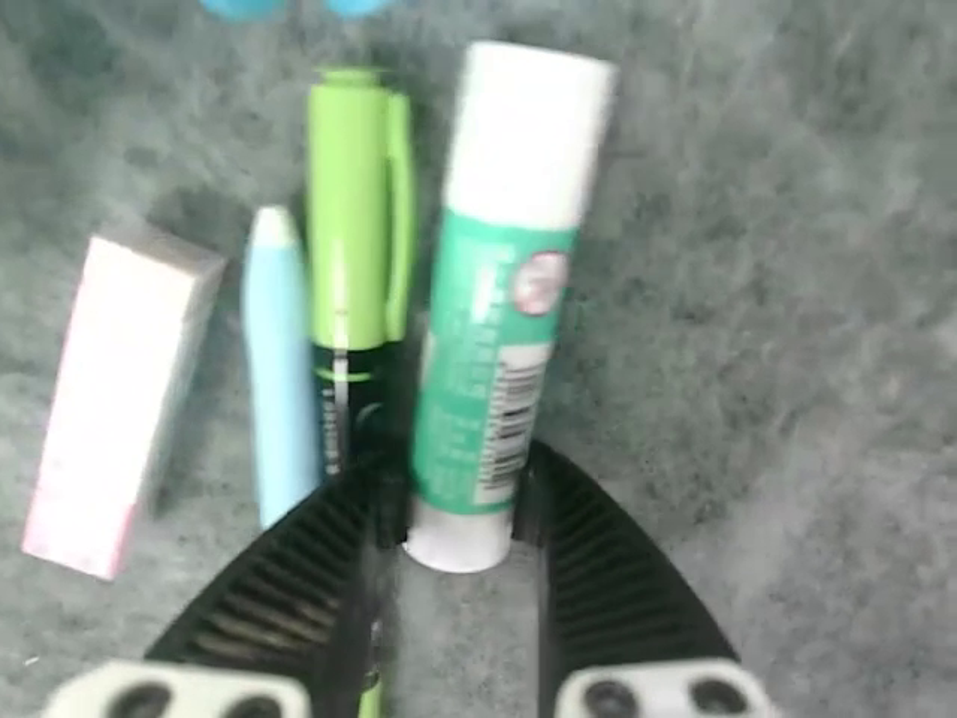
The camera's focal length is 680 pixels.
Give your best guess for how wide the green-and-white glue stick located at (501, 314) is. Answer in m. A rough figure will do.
0.02 m
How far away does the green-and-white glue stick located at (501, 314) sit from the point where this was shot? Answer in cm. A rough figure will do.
10 cm
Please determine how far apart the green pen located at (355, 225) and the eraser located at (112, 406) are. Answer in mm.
49 mm
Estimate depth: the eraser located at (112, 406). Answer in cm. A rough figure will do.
11 cm
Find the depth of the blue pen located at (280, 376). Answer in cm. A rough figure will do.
11 cm
